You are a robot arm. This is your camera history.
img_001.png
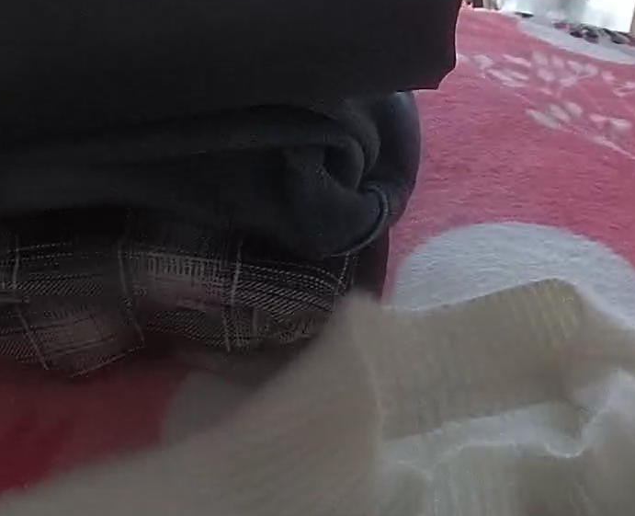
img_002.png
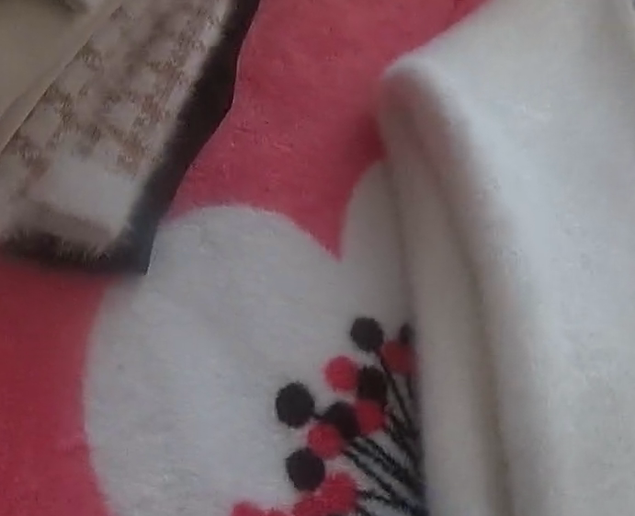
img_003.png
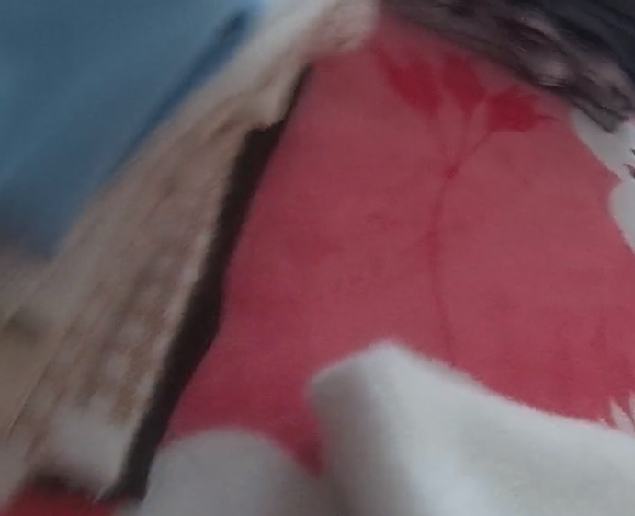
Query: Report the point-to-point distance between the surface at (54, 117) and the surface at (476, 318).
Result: It comes to 22.1 cm.
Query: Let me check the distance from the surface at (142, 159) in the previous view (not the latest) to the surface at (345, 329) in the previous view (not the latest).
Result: Roughly 7.4 cm.
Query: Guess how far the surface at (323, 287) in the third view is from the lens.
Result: 27.6 cm, roughly.
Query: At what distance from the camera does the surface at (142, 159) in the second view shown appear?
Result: Estimated at 17.3 cm.
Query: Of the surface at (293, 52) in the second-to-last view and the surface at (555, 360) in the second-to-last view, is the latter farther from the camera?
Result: No.
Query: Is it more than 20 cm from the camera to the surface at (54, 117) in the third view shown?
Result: No.
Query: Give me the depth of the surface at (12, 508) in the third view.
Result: Its depth is about 18.1 cm.
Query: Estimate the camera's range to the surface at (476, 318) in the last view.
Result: Around 29.4 cm.
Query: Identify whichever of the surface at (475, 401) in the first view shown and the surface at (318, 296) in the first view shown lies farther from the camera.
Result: The surface at (318, 296) in the first view shown, by depth.
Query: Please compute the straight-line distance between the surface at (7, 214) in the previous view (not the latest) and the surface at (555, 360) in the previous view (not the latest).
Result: About 14.4 cm, straight-line.
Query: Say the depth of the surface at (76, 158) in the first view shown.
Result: Looks like 17.6 cm.
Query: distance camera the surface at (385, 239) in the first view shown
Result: Roughly 20.7 cm from the viewpoint.
